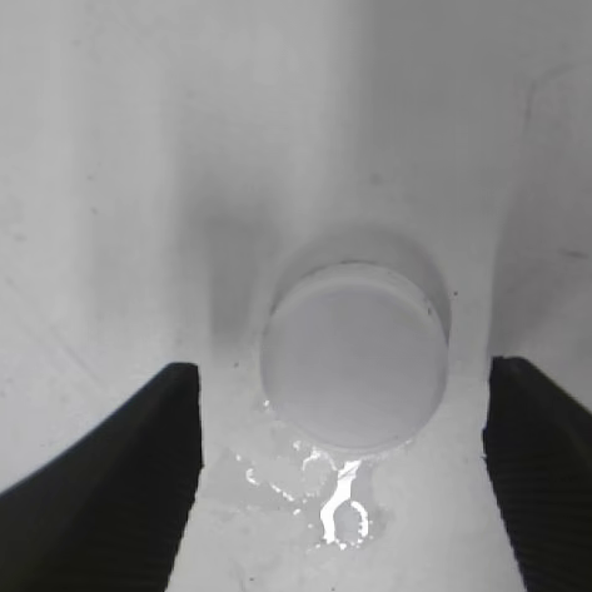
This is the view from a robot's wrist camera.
How much should the claw move across and up or down to aim at the cap @ 352,362 in centimetres?
Answer: 0.2 to the right, 0.4 up
How much more forward travel do the fingers need to be level with the cap @ 352,362 in centimetres? Number only.
Answer: 1.0
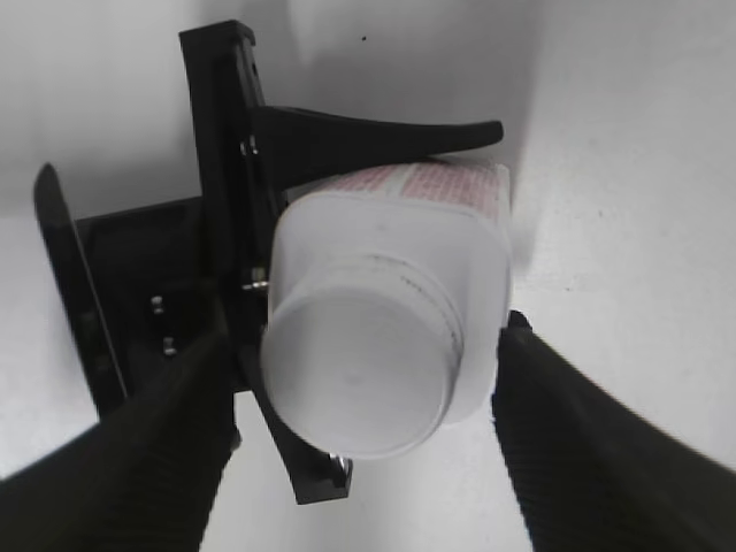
How much should the claw move across and up or down to aim at the cap @ 362,368 in centimetres?
Answer: 0.1 to the left, 1.1 up
